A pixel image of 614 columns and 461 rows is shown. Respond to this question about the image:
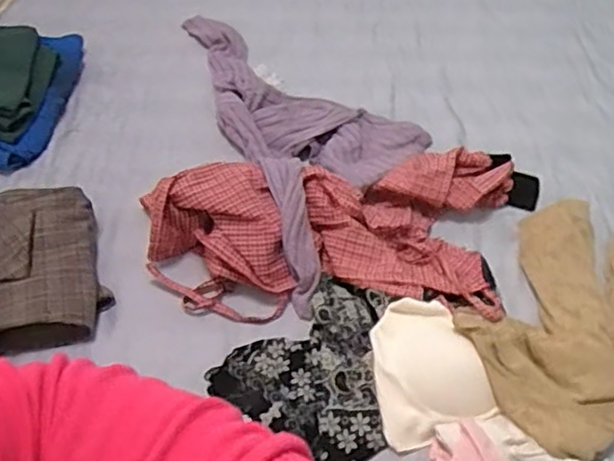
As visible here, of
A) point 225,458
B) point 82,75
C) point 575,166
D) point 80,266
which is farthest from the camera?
point 82,75

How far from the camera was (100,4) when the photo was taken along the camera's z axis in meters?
1.57

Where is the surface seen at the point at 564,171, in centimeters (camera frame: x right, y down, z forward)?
(45.1, -10.4, 118.9)

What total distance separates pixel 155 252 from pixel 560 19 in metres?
1.03

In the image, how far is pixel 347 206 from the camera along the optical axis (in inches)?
40.46

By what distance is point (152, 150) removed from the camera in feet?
3.93

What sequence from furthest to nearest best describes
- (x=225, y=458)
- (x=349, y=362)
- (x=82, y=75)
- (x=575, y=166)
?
(x=82, y=75) → (x=575, y=166) → (x=349, y=362) → (x=225, y=458)

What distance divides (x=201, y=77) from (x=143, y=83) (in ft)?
0.51

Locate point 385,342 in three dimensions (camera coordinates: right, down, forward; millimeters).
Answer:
(107, 154, 926)

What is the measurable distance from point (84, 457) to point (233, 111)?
0.97 m

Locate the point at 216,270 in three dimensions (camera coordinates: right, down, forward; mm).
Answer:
(-137, 60, 1004)

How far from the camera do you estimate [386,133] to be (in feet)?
3.98

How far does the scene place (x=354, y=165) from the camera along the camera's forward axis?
116.0 centimetres

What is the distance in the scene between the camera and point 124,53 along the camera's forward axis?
4.702ft

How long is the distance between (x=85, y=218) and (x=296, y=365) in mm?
423

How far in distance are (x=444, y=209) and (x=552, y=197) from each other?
186 millimetres

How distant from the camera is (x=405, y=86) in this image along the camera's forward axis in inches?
51.44

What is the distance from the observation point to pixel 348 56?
138.6cm

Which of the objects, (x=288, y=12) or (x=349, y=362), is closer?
(x=349, y=362)

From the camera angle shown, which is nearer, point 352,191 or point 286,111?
point 352,191

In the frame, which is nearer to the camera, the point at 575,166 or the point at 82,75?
the point at 575,166

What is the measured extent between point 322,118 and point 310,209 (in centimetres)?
25.1

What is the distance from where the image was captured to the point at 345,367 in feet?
2.91
